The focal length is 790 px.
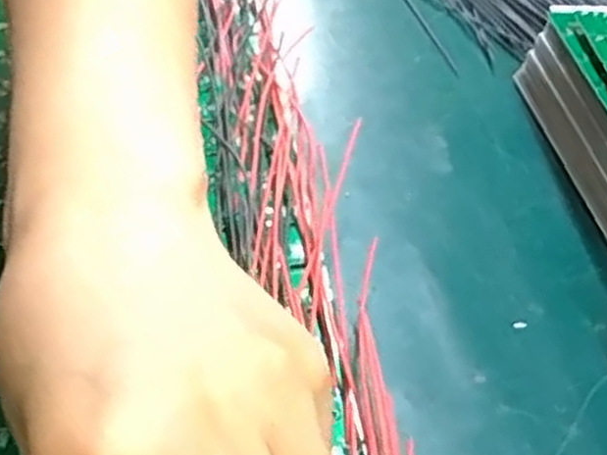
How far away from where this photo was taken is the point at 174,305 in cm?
18.2

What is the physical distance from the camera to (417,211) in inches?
12.33

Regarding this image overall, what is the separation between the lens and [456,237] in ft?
1.002

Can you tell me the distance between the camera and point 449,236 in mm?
306

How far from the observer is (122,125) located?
0.228 m

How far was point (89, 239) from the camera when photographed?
0.201 meters

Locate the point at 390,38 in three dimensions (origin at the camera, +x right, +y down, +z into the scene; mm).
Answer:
(46, -95, 398)

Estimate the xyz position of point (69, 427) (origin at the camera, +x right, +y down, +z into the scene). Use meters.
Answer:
(-0.042, 0.037, 0.150)

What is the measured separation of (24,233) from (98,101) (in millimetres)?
47

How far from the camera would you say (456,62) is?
38.7 cm

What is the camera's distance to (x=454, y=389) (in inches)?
10.13

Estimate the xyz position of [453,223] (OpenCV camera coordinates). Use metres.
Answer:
(0.062, -0.002, 0.311)

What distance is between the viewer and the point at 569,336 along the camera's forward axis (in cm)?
27.5
